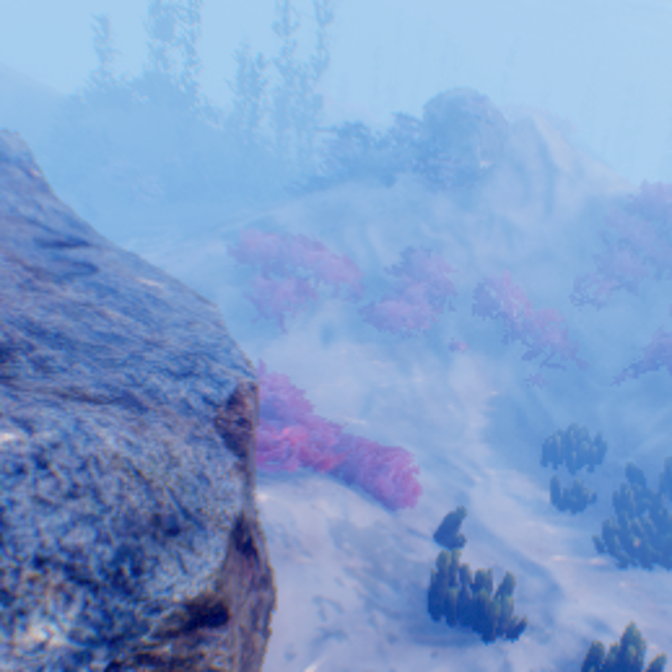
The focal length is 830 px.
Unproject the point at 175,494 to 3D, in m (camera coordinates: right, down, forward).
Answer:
(-0.69, 0.74, 4.09)

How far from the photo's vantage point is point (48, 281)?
6.37 metres

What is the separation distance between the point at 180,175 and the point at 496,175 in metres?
12.3

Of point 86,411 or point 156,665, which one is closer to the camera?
point 156,665

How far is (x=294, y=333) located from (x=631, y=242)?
782 cm

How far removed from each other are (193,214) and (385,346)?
11.9 metres

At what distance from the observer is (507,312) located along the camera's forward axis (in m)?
16.6

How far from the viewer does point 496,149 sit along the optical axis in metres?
20.8

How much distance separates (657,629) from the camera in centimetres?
855

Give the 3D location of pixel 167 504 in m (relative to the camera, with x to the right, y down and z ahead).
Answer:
(-0.71, 0.78, 4.02)

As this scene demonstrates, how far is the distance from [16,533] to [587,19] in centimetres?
7910

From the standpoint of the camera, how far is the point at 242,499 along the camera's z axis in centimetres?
433

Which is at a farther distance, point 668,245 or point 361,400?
point 668,245

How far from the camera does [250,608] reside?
14.7 ft

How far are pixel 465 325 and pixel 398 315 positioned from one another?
63.8 inches

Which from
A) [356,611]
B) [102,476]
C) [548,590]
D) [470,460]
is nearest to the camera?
[102,476]

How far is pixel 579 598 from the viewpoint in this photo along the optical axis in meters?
9.27

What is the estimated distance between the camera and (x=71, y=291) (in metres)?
6.37

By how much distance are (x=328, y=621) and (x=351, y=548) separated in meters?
1.12

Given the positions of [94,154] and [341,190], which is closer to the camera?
[341,190]

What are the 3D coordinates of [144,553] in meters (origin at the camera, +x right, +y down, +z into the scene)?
(-0.76, 0.93, 3.75)

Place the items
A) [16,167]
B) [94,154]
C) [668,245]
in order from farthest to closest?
1. [94,154]
2. [668,245]
3. [16,167]

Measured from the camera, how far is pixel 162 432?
438 centimetres
